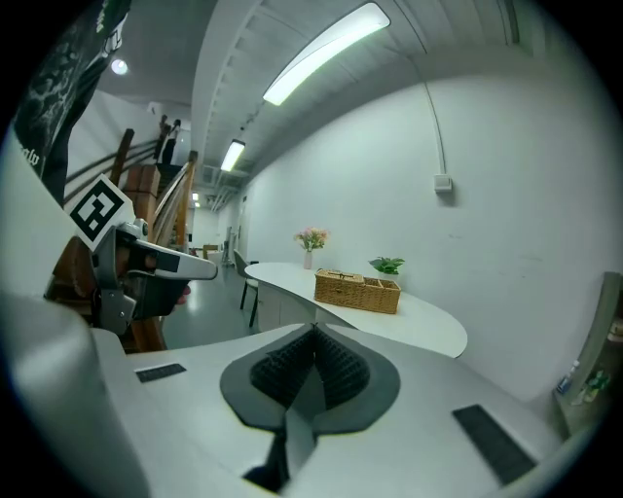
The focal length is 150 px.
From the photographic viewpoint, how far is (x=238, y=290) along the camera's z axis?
93.37 inches

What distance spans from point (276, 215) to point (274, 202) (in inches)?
9.14

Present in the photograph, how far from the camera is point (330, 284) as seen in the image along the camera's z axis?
20.99 inches

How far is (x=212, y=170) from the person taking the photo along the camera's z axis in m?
3.118

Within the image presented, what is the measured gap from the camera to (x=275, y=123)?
186.3 centimetres

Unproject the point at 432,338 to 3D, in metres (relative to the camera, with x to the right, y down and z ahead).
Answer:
(0.340, 0.256, 0.319)

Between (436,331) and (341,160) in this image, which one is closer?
(436,331)

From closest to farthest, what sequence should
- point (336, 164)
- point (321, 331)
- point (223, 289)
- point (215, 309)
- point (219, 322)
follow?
point (321, 331) → point (336, 164) → point (219, 322) → point (215, 309) → point (223, 289)

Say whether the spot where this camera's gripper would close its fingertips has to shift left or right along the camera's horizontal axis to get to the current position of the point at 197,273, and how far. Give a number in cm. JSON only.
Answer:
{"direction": "left", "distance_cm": 13.7}

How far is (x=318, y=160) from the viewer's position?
137.8 cm

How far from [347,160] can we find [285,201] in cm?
97.7

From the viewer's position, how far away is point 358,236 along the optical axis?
3.349 feet

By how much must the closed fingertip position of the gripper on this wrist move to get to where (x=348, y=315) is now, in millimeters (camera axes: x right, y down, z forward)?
(119, 167, 360)

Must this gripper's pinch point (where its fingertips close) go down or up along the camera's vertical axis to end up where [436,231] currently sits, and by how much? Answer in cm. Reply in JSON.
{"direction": "up", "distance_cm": 15.6}

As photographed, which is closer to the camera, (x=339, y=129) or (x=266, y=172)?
(x=339, y=129)

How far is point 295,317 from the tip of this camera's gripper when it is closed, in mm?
836

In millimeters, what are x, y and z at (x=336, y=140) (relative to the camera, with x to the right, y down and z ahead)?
(205, -1050, 1208)

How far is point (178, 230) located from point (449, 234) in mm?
3559

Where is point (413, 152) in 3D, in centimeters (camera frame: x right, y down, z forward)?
(61.4, -61.4, 71.8)

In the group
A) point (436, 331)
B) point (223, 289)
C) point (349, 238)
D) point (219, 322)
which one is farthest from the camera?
point (223, 289)

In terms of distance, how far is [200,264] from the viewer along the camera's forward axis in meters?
0.157

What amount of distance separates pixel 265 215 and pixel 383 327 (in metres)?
2.316

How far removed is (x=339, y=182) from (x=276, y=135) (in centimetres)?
199.3

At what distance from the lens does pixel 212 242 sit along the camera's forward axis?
419.0cm

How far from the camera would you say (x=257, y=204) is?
2660 mm

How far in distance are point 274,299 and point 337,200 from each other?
89.0cm
